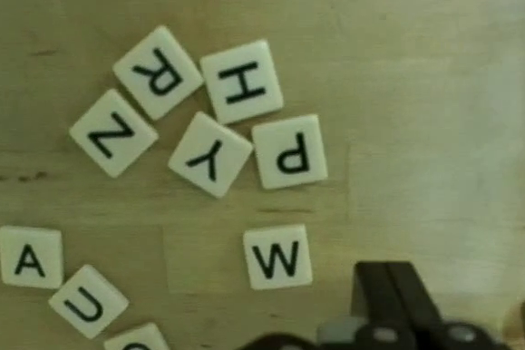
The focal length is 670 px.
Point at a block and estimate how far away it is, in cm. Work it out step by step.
Pixel: (157, 72)
Endpoints: (136, 45), (180, 100)
Size in pixels = √((180 - 136)² + (100 - 45)²) = 70 px
Real size ≈ 1.8 cm
Depth = focal length × real size / size in pixels = 670 × 1.8 / 70 = 17.2 cm
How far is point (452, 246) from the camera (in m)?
0.196
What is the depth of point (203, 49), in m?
0.181
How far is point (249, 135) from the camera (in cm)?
18.8
